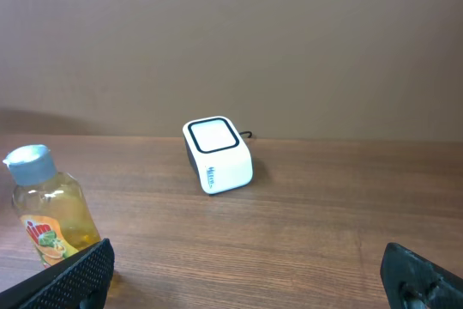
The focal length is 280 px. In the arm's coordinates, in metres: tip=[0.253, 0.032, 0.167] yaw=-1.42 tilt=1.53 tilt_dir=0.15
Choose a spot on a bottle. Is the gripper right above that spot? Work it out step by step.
Bottle: at (49, 204)
Spot straight below the gripper: below the image
Gap right in the image ≈ -0.178 m
Gap up in the image ≈ 0.127 m
Image right, in the arm's axes = (cos(yaw), sin(yaw)) = (cos(-1.42), sin(-1.42)) = (0.150, -0.989)
Image up, in the arm's axes = (-sin(yaw), cos(yaw)) = (0.989, 0.150)
Move = gap right · image right + gap up · image up = -0.178 · (0.150, -0.989) + 0.127 · (0.989, 0.150) = (0.099, 0.195) m
Target = tip + move = (0.253, 0.032) + (0.099, 0.195) = (0.352, 0.227) m
Distance to move = √(0.099² + 0.195²) = 0.219 m
Lined up (within 0.02 m)? 0.219 ≥ 0.02, so no
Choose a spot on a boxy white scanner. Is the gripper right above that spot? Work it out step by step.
Boxy white scanner: at (219, 154)
Spot straight below the gripper: below the image
Gap right in the image ≈ -0.051 m
Gap up in the image ≈ 0.323 m
Image right, in the arm's axes = (cos(yaw), sin(yaw)) = (cos(-1.42), sin(-1.42)) = (0.150, -0.989)
Image up, in the arm's axes = (-sin(yaw), cos(yaw)) = (0.989, 0.150)
Move = gap right · image right + gap up · image up = -0.051 · (0.150, -0.989) + 0.323 · (0.989, 0.150) = (0.312, 0.099) m
Target = tip + move = (0.253, 0.032) + (0.312, 0.099) = (0.565, 0.131) m
Distance to move = √(0.312² + 0.099²) = 0.327 m
Lined up (within 0.02 m)? 0.327 ≥ 0.02, so no
